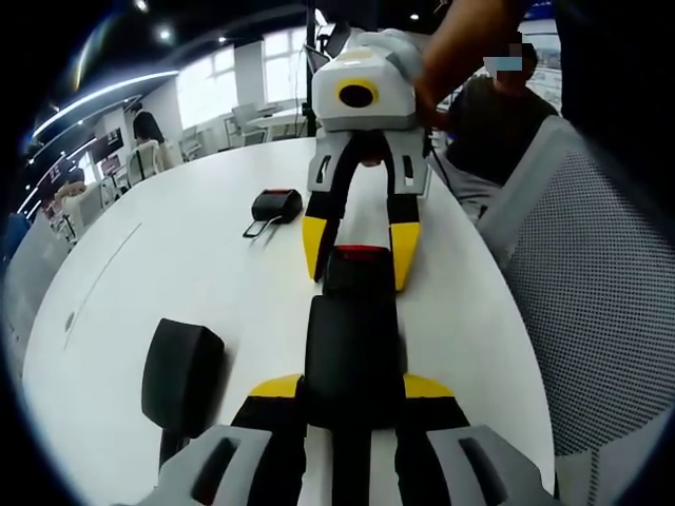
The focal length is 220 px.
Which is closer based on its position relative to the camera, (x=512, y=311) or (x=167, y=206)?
(x=512, y=311)

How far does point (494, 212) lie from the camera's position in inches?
8.77

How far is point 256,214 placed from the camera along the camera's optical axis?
230 mm

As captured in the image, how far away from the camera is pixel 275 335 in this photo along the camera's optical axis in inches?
5.64

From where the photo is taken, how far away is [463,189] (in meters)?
0.683

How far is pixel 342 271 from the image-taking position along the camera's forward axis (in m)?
0.150

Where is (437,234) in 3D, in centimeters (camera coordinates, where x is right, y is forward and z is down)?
(9.4, 22.1, -3.7)

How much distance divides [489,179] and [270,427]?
2.870ft

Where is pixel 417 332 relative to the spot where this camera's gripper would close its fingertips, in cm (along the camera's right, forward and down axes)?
(4.4, 2.8, -1.5)

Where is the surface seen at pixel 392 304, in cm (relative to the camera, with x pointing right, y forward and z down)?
(2.4, 11.5, 1.9)

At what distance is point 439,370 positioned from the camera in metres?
0.123

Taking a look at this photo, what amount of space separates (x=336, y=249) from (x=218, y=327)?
109mm

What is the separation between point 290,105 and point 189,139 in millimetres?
2080

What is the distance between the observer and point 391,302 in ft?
0.381

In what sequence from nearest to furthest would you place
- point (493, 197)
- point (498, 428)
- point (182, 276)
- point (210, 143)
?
point (498, 428), point (182, 276), point (493, 197), point (210, 143)

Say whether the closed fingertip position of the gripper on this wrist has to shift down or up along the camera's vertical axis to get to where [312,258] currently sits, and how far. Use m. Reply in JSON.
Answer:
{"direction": "up", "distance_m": 0.066}

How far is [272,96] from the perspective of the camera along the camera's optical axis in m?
3.021

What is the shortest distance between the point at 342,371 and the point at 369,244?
13.7 cm

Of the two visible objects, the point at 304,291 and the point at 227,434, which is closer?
the point at 227,434

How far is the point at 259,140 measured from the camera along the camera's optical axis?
1843 millimetres

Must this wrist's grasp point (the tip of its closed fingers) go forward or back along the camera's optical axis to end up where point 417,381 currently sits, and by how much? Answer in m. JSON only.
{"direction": "back", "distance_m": 0.024}

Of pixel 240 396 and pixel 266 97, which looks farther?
pixel 266 97

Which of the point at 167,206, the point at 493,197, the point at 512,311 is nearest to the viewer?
the point at 512,311

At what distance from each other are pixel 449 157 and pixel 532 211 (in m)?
0.725

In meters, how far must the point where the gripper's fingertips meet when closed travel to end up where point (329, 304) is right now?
0.042

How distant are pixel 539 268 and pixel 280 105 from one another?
447.4 centimetres

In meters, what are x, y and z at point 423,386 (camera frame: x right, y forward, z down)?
(0.034, 0.087, 0.053)
